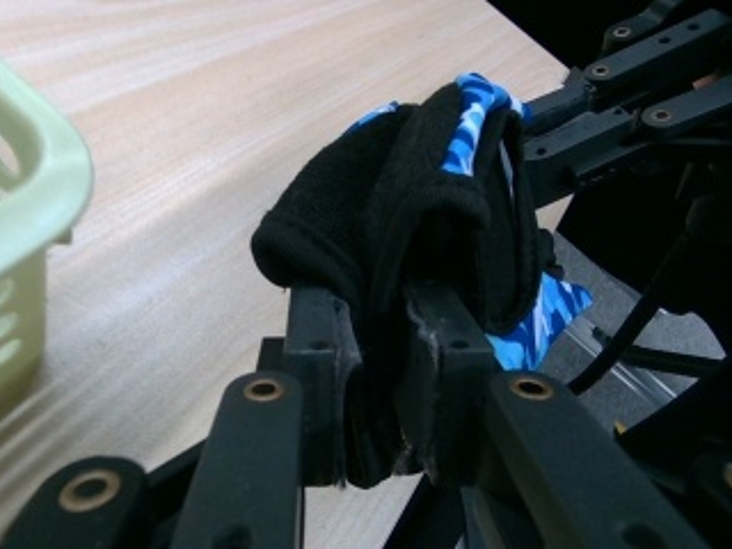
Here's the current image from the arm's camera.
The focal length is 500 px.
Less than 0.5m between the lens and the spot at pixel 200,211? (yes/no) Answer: Yes
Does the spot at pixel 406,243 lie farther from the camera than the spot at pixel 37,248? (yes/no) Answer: Yes
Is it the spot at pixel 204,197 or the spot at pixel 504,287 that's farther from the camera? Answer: spot at pixel 204,197
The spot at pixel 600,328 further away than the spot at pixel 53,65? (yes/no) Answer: Yes
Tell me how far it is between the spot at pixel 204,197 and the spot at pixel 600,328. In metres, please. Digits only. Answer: 1.27
